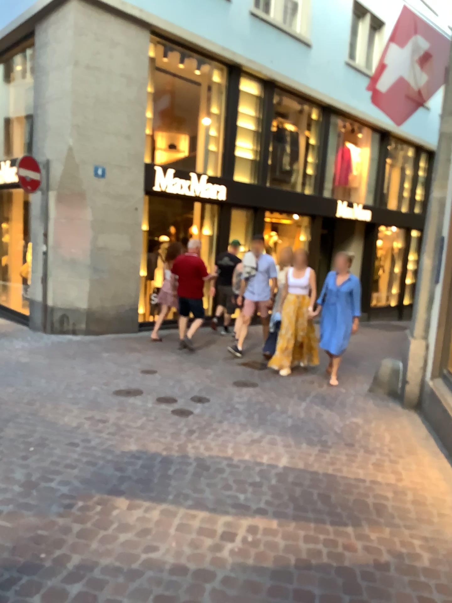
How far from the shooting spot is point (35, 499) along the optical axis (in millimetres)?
2561

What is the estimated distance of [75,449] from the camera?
3.24 metres

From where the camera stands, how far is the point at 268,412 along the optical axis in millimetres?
4465

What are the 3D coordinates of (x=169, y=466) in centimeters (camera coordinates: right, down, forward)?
(-35, 108, 311)

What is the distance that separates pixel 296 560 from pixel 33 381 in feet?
11.2

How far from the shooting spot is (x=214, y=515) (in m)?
2.54

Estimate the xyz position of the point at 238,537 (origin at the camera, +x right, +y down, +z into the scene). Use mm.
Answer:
(61, 1157, 2355)

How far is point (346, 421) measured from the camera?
14.2 ft

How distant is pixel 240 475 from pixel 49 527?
1.18m

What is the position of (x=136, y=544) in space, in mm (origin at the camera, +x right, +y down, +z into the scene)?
(-402, 1130, 2234)

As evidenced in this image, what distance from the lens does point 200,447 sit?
3479 millimetres

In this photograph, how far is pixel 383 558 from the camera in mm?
2254

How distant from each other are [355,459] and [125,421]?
1.77 m

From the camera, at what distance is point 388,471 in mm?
3285

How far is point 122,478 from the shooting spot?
2896 mm
